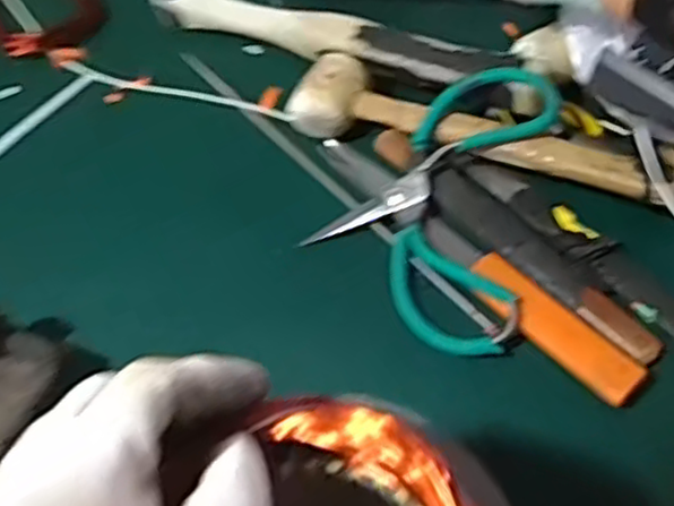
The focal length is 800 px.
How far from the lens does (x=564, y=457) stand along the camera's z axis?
0.423m

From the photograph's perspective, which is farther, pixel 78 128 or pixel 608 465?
pixel 78 128

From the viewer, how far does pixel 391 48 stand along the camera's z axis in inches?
22.00

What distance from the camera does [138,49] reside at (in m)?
0.658

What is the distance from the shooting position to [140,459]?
24.4 cm

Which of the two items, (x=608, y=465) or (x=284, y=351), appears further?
(x=284, y=351)

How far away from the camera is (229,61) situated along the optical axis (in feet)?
2.082

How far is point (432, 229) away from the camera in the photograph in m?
0.509

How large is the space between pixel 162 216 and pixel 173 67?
12.4 centimetres

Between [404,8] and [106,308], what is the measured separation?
0.338 meters

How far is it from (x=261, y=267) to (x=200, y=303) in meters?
0.051

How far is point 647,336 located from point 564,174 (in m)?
0.113

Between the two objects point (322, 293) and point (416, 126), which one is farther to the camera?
point (322, 293)

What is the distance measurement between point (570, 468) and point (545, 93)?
23.0cm

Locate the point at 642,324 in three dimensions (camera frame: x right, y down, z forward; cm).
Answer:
(17.8, 4.2, 44.9)

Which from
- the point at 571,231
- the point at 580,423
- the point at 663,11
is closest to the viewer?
the point at 663,11

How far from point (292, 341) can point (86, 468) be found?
38.3 centimetres

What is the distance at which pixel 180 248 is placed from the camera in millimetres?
605

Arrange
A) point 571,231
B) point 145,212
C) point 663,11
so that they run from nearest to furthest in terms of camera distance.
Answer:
point 663,11 < point 571,231 < point 145,212

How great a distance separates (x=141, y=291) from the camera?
59.5 cm

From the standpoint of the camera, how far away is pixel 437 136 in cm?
52.2

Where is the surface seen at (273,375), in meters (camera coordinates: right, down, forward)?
(-0.045, 0.090, 0.613)

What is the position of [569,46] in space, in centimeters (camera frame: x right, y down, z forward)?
(15.7, -13.9, 51.4)
